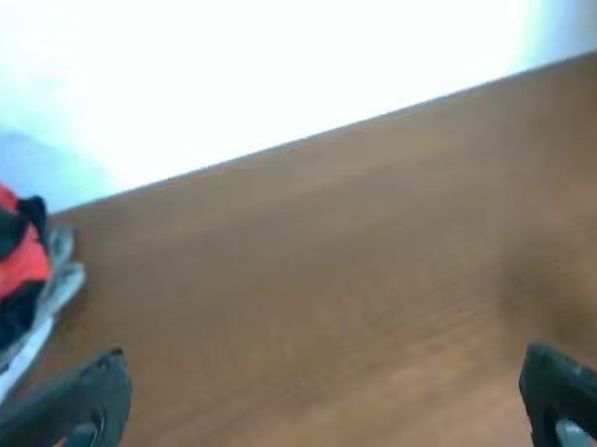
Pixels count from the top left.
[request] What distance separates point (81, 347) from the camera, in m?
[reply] 0.405 metres
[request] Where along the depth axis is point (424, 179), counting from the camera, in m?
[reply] 0.546 metres
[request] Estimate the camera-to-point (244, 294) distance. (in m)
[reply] 0.428 metres
